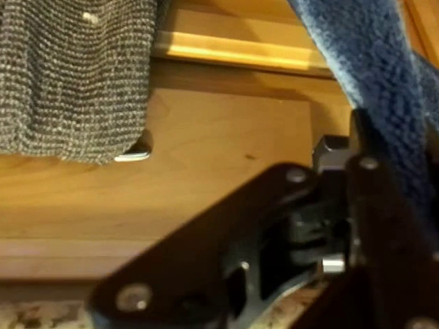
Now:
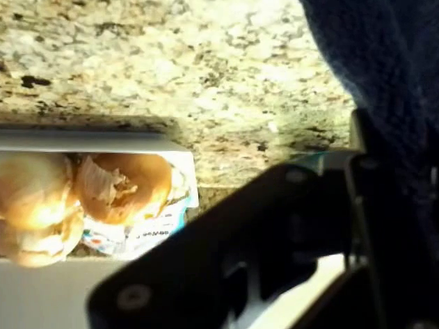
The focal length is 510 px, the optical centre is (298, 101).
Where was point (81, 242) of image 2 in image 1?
out of view
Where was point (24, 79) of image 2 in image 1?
out of view
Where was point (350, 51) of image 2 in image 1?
moved
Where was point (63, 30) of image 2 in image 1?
out of view
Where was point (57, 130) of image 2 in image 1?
out of view
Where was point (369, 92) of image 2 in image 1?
moved
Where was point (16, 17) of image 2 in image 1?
out of view
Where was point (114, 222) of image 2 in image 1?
out of view
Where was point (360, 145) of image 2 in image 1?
on the gripper
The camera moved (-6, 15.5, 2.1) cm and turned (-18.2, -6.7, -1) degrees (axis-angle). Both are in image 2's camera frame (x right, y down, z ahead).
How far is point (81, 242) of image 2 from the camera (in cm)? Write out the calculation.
In image 1: out of view, so can't triangulate
Depth ≈ 69.5 cm
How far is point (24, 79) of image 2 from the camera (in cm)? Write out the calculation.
In image 1: out of view, so can't triangulate
Depth ≈ 41.8 cm
